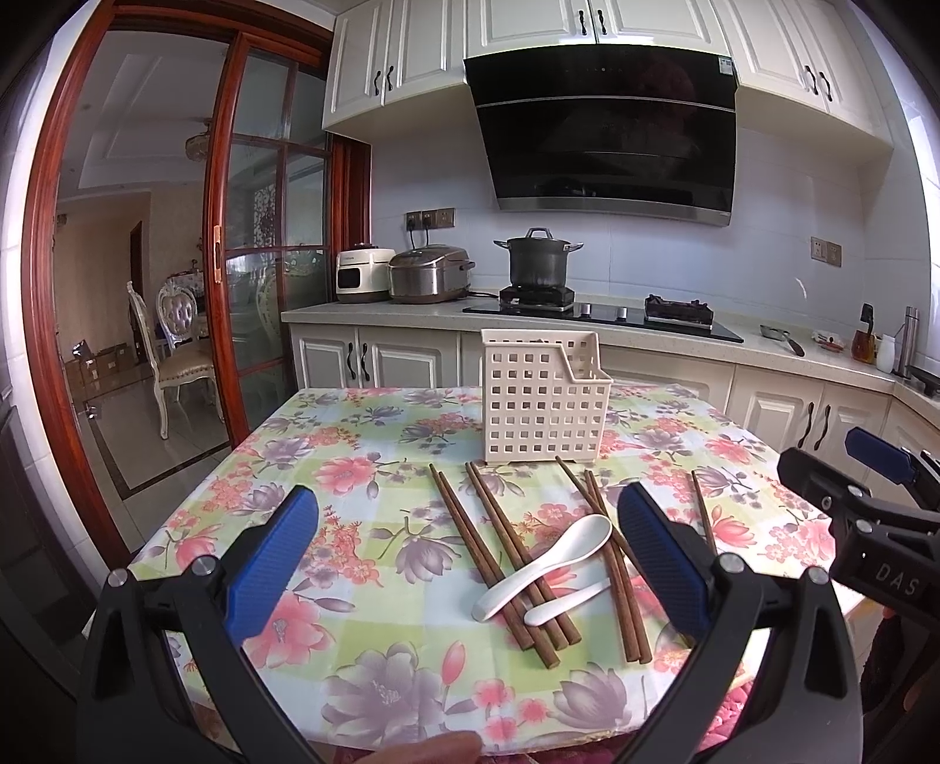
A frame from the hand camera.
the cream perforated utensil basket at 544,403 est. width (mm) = 146
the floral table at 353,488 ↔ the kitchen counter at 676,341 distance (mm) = 748
